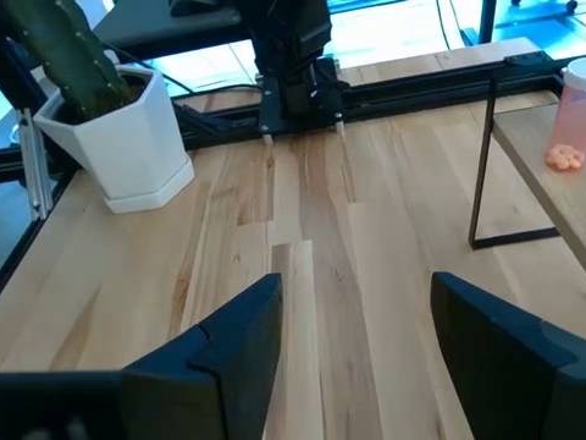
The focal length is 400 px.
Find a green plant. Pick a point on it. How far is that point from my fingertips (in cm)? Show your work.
Where the fingertips would meet: at (362, 287), depth ~ 10.9 cm
Green plant: at (47, 22), depth ~ 36.3 cm
Ahead = object depth - fingertip depth = 36.3 - 10.9 = 25.4 cm
Right of the fingertips ~ -26.9 cm
Down from the fingertips ~ -20.2 cm
Straight-line distance = sqrt(ahead**2 + right**2 + down**2) = sqrt(25.4**2 + (-26.9)**2 + (-20.2)**2) = 42.2 cm
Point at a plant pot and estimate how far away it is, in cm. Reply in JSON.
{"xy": [126, 146], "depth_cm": 44.4}
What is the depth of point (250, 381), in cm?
7.4
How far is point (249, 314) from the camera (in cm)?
7.8
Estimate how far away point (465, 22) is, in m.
2.898
